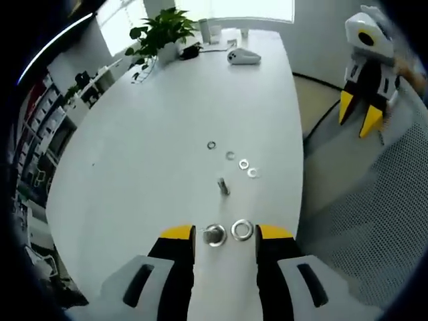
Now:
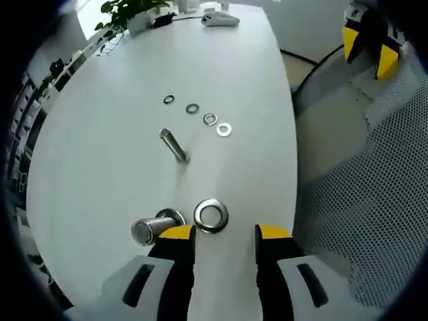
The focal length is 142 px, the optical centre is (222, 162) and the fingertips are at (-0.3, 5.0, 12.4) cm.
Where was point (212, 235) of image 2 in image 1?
[240, 242]
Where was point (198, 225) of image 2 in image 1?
[233, 235]
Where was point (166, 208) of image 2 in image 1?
[214, 223]
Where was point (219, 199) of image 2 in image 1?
[247, 219]
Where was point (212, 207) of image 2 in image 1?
[243, 224]
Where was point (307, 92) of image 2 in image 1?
[317, 136]
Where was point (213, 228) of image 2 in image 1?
[243, 238]
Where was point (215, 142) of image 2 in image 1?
[247, 182]
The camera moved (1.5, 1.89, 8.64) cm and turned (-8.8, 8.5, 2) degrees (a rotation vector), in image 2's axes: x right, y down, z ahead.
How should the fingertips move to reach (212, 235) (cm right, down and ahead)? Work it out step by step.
Same point in image 1: (240, 242)
Lens distortion: too large to triangulate
Depth by eye ≈ 13.6 cm
Right of the camera ≈ -1.0 cm
Down from the camera ≈ 7.7 cm
From the fingertips = (right, down, depth) − fingertips = (-1.0, 7.7, 13.6) − (-0.3, 5.0, 12.4) = (-0.7, 2.7, 1.2) cm
Between the fingers? no
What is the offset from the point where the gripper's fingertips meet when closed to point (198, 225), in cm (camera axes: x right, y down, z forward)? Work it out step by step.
Same point in image 1: (233, 235)
Lens distortion: too large to triangulate
Depth by eye ≈ 13.8 cm
Right of the camera ≈ -2.5 cm
Down from the camera ≈ 6.7 cm
From the fingertips = (right, down, depth) − fingertips = (-2.5, 6.7, 13.8) − (-0.3, 5.0, 12.4) = (-2.2, 1.7, 1.4) cm
Between the fingers? maybe
